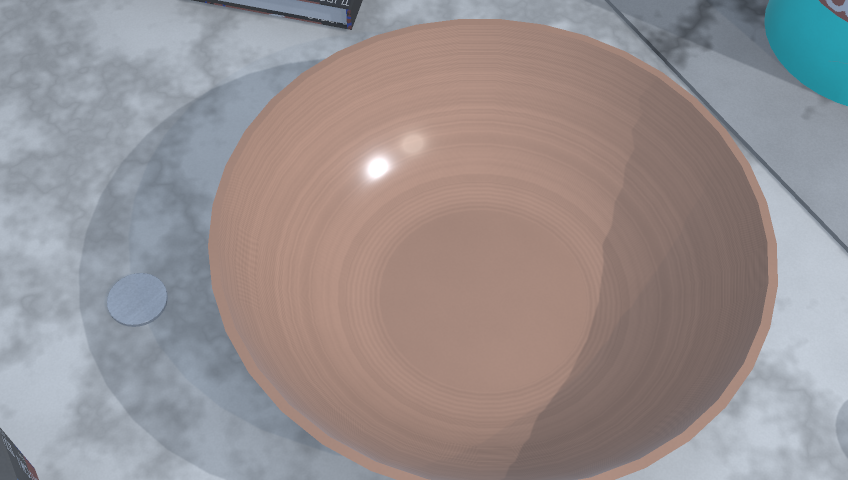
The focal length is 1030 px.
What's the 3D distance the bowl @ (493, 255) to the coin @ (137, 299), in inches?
5.1
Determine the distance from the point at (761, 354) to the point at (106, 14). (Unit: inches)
12.0
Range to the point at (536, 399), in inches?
13.9
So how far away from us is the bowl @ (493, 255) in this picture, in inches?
15.1
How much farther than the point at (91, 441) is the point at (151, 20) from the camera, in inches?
4.1
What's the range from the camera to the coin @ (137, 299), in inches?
14.7
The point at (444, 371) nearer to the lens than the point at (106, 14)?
yes
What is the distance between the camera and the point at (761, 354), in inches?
14.5
